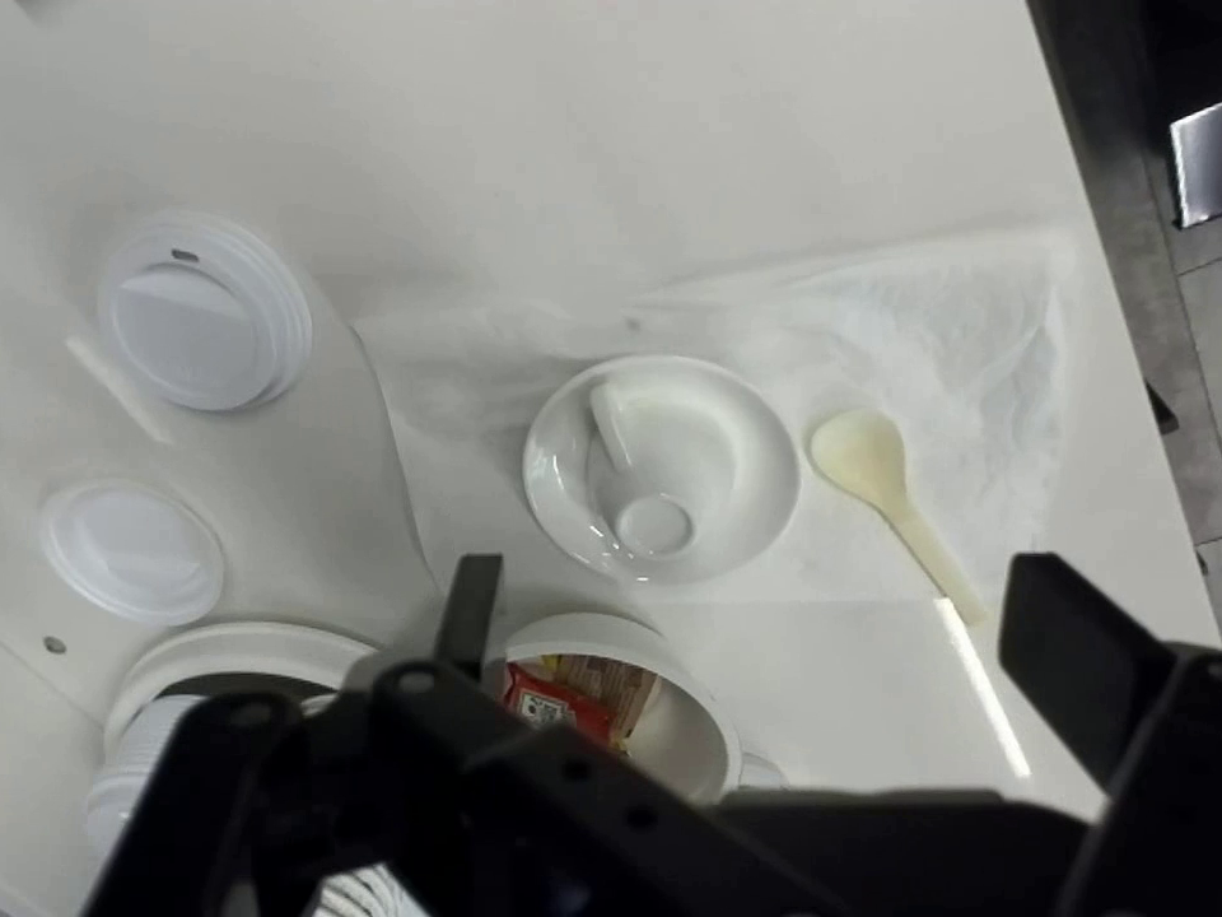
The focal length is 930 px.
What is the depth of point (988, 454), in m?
0.387
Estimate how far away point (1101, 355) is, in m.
0.359
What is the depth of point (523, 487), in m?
0.428
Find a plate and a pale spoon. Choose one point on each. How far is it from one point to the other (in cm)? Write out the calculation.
Plate: at (766, 473), depth ≈ 39.7 cm
Pale spoon: at (873, 464), depth ≈ 39.4 cm
Gap in the image plane ≈ 4.4 cm
Depth gap = 39.7 - 39.4 = 0.3 cm
Total distance = √(gap in the image plane² + depth gap²) = √(4.4² + 0.3²) = 4.4 cm
